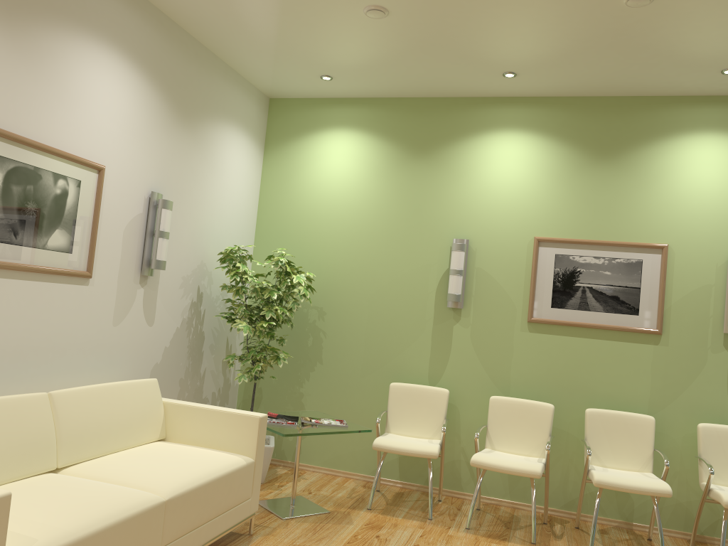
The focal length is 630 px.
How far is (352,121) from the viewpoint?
5693 millimetres

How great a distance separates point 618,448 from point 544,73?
9.32 ft

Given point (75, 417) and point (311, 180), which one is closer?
point (75, 417)

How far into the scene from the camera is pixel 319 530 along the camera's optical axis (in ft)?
13.5

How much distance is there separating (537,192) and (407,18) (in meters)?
1.87

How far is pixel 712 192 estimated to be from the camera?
4.80 metres

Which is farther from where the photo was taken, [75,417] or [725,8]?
[725,8]

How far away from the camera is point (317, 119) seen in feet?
19.0

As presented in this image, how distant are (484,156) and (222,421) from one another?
3033 mm

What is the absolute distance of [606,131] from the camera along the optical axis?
5057 mm

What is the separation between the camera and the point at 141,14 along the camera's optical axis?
13.5ft

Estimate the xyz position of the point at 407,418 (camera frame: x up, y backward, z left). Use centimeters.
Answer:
(-118, -510, -35)

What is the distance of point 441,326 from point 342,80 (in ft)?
7.33

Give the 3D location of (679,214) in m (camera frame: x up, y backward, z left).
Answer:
(0.45, -4.85, -2.43)

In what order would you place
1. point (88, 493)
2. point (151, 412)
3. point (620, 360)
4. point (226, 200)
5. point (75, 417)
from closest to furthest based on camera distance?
point (88, 493) → point (75, 417) → point (151, 412) → point (620, 360) → point (226, 200)

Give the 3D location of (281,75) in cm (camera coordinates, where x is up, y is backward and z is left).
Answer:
(167, -531, 69)

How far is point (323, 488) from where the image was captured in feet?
16.5

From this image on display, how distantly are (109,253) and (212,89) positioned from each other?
5.66 feet

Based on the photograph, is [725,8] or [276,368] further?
[276,368]

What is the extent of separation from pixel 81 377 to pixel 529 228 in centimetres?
350

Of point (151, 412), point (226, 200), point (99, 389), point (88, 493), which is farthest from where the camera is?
point (226, 200)

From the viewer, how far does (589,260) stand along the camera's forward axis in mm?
5008

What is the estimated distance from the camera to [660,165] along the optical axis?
492 cm
